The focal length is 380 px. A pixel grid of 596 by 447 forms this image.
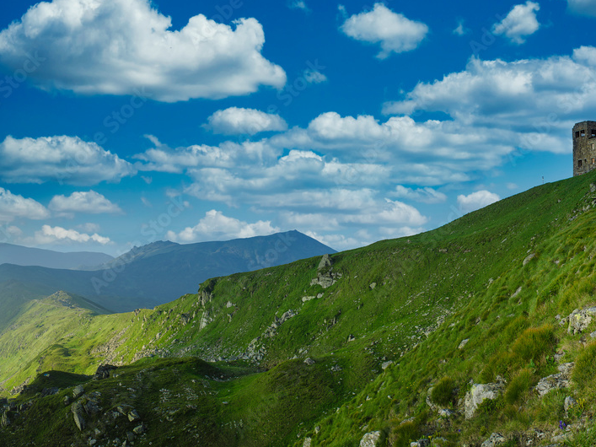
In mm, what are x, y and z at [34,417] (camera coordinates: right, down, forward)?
(-44681, 33192, 68754)

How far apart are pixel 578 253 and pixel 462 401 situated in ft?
50.0

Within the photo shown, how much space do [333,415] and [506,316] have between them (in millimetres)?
23415

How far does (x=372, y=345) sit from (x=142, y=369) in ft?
159

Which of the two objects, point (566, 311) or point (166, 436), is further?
point (166, 436)

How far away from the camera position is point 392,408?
26575mm

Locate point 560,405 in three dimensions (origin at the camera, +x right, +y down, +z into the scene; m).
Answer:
(9.11, 6.30, 12.62)

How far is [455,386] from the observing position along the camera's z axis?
66.7 feet

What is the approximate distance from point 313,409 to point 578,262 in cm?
4583

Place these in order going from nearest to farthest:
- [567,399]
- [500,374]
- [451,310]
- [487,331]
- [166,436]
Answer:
[567,399], [500,374], [487,331], [166,436], [451,310]

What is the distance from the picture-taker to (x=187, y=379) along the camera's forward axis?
76692 mm

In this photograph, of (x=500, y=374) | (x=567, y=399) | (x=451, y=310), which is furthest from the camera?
(x=451, y=310)

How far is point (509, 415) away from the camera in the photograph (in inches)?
565

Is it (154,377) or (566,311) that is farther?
(154,377)

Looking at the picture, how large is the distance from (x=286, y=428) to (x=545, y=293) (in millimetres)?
45591

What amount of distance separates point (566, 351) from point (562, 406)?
3.39m

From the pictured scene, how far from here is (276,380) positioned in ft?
220

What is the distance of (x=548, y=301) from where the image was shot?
2131cm

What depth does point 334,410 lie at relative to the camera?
175ft

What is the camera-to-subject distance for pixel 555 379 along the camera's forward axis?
14134mm

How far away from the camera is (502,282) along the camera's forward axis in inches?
1396

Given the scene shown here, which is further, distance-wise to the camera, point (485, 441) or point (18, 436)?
point (18, 436)

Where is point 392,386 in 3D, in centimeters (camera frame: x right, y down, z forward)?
(828, 1413, 3260)
